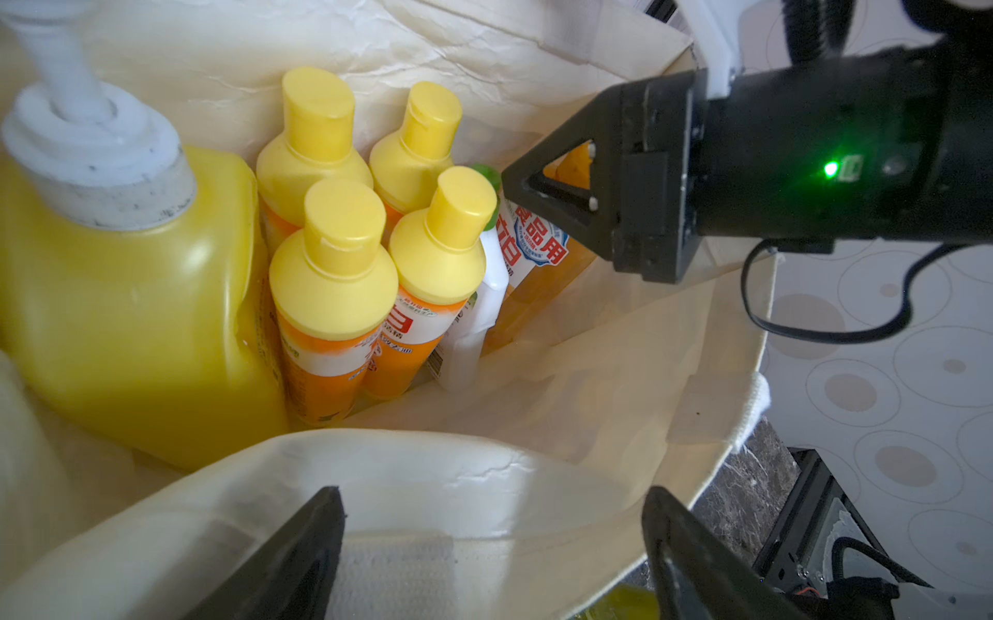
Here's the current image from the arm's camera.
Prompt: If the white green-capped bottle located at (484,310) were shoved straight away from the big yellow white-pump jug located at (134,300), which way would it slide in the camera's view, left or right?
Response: right

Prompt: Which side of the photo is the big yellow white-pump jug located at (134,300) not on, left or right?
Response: right

